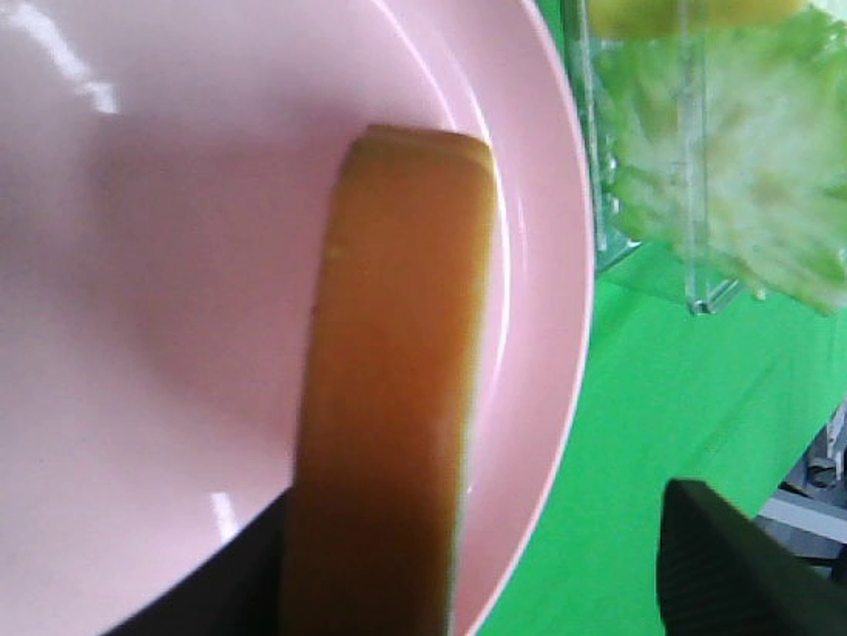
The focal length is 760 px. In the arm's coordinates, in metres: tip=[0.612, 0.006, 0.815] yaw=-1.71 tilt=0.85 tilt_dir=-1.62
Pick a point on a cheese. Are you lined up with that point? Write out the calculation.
Cheese: at (403, 278)
Where the gripper would land, going straight down: (216, 404)
Error right in the image ≈ -0.031 m (measured in the arm's xy plane; from this camera angle, the point appears right of the landing spot)
Error up in the image ≈ 0.049 m
Image right, in the arm's axes = (cos(yaw), sin(yaw)) = (cos(-1.71), sin(-1.71)) = (-0.139, -0.990)
Image up, in the arm's axes = (-sin(yaw), cos(yaw)) = (0.990, -0.139)
Move = error right * image right + error up * image up = -0.031 * (-0.139, -0.990) + 0.049 * (0.990, -0.139) = (0.053, 0.024) m
Goal = tip + move = (0.612, 0.006) + (0.053, 0.024) = (0.665, 0.030) m
Length of the move = sqrt(0.053^2 + 0.024^2) = 0.058 m
Lined up (within 0.02 m)? 0.058 >= 0.02, so no
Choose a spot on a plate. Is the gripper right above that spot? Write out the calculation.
Plate: at (176, 131)
Where the gripper would land, going straight down: (216, 404)
Error right in the image ≈ -0.003 m
Error up in the image ≈ 0.059 m
Image right, in the arm's axes = (cos(yaw), sin(yaw)) = (cos(-1.71), sin(-1.71)) = (-0.139, -0.990)
Image up, in the arm's axes = (-sin(yaw), cos(yaw)) = (0.990, -0.139)
Move = error right * image right + error up * image up = -0.003 * (-0.139, -0.990) + 0.059 * (0.990, -0.139) = (0.059, -0.005) m
Goal = tip + move = (0.612, 0.006) + (0.059, -0.005) = (0.671, 0.001) m
Length of the move = sqrt(0.059^2 + (-0.005)^2) = 0.059 m
Lined up (within 0.02 m)? 0.059 >= 0.02, so no
